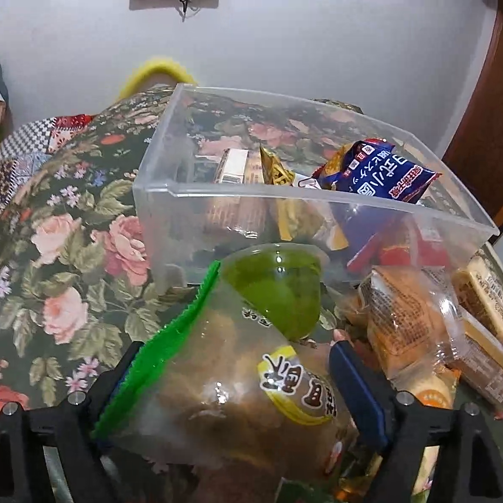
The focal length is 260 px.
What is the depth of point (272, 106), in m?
0.20
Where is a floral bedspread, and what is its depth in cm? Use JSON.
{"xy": [57, 292], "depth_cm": 13.6}
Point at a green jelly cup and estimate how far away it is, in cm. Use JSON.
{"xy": [277, 278], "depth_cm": 11.5}
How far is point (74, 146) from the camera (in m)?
0.28
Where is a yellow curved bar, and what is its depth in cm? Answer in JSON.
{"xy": [166, 66], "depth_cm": 92.4}
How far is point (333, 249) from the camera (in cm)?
13.0
